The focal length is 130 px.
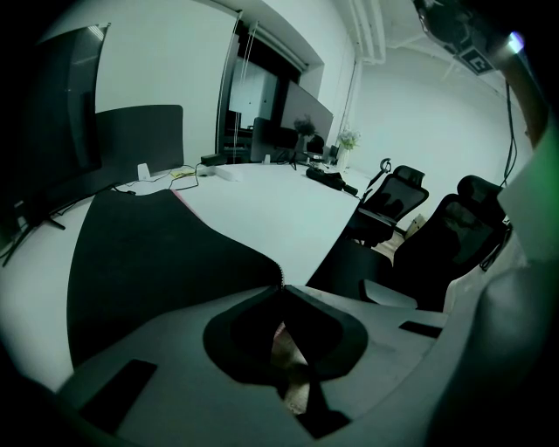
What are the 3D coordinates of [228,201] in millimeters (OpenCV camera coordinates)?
(-131, -53, 323)

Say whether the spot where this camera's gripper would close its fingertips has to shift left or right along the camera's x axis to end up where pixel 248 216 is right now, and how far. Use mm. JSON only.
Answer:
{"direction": "left", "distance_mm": 76}

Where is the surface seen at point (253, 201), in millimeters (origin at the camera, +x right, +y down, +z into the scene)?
(-70, -55, 346)

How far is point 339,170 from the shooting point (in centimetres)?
102.1

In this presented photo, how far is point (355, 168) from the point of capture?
221.1 centimetres

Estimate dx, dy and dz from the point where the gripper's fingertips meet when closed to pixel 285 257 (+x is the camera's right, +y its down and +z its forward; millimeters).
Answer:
(1, 5, 98)

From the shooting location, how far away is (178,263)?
15.2cm

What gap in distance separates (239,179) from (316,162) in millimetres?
1081

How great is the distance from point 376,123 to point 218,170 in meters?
2.77

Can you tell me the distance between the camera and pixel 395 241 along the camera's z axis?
206.4 centimetres

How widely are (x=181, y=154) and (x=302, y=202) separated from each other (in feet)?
1.70

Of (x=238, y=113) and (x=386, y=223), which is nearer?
(x=386, y=223)

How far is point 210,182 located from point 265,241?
1.074 ft

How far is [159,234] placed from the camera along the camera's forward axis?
175mm

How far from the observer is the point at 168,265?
0.15m

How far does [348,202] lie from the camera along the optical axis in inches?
19.53

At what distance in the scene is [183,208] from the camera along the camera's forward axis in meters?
0.24

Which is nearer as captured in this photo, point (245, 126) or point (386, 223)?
point (386, 223)

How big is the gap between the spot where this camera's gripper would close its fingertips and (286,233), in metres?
0.15

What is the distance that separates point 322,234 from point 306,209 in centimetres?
10.3

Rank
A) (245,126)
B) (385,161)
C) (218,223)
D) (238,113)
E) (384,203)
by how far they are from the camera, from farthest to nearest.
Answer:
(385,161)
(384,203)
(245,126)
(238,113)
(218,223)

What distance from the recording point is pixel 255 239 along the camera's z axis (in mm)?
229

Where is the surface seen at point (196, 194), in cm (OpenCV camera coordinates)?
(-23.1, -7.7, 32.5)

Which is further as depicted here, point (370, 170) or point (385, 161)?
point (370, 170)

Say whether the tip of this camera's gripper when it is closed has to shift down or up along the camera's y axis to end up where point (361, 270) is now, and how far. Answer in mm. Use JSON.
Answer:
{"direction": "down", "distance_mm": 206}

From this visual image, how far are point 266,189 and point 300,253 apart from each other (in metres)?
0.28

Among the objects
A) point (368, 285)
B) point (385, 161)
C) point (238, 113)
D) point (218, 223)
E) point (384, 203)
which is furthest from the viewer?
point (385, 161)
